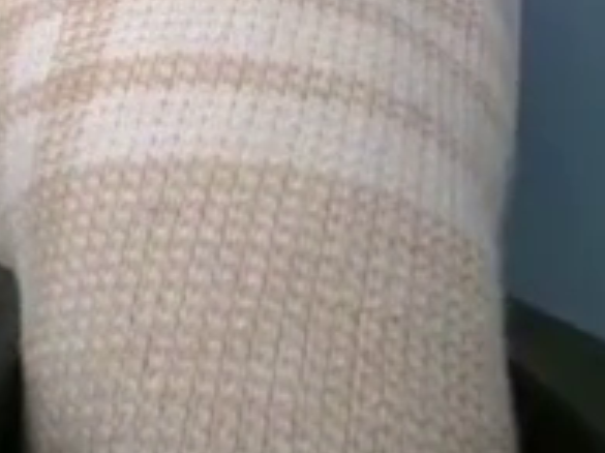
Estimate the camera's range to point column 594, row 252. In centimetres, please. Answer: Around 15.9 centimetres.
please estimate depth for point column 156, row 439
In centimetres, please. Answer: Around 7.6 centimetres.
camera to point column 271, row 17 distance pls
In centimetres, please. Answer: Around 9.3 centimetres.
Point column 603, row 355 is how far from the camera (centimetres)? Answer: Around 8.8 centimetres.
